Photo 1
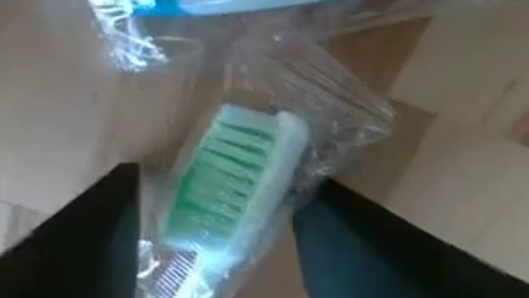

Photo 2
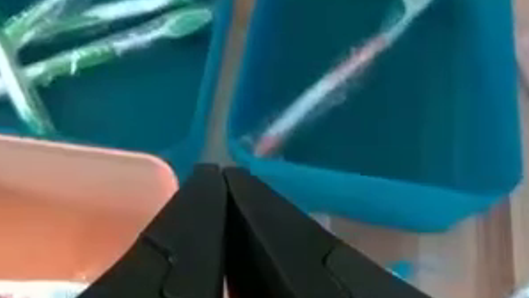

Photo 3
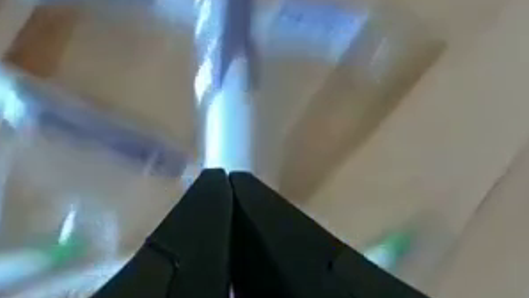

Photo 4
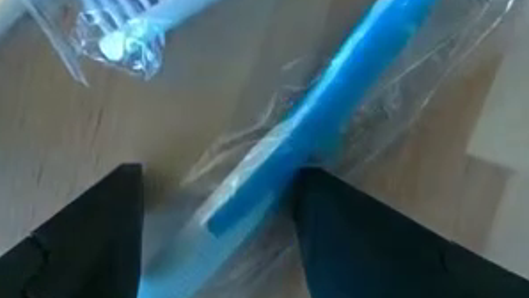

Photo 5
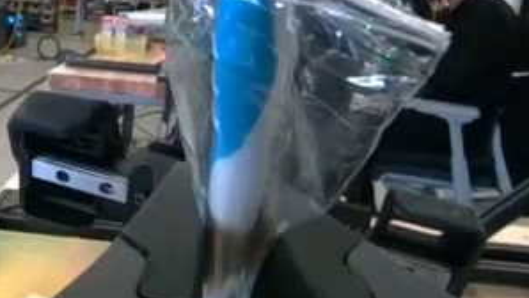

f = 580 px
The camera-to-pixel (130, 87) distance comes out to 63.5 inches.
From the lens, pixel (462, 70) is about 82.3 inches away.
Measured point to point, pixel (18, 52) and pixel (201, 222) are 234.0 inches apart.
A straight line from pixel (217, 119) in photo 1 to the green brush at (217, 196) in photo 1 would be 0.5 inches long.
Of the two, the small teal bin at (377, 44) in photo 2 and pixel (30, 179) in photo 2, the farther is the small teal bin at (377, 44) in photo 2.
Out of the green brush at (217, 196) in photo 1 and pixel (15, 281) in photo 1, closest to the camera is pixel (15, 281) in photo 1.
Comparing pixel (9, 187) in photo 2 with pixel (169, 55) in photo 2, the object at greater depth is pixel (169, 55) in photo 2.
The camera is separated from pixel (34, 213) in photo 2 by 12.7 inches.
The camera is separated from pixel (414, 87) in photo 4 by 4.3 inches.
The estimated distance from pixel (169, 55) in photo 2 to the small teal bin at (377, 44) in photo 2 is 5.1 inches.
